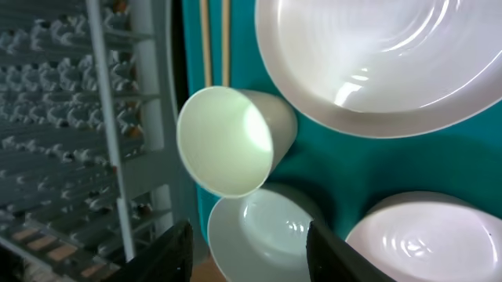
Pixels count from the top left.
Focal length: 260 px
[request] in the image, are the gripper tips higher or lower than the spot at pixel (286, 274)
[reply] Higher.
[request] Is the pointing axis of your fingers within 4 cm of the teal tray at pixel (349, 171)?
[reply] No.
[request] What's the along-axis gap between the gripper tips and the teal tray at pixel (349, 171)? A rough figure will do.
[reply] Approx. 12 cm.
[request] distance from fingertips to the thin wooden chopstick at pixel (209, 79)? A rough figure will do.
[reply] Approx. 20 cm.
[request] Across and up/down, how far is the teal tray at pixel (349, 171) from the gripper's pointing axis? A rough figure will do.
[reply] Right: 9 cm / down: 4 cm.
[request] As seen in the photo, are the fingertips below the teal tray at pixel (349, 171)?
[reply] Yes.
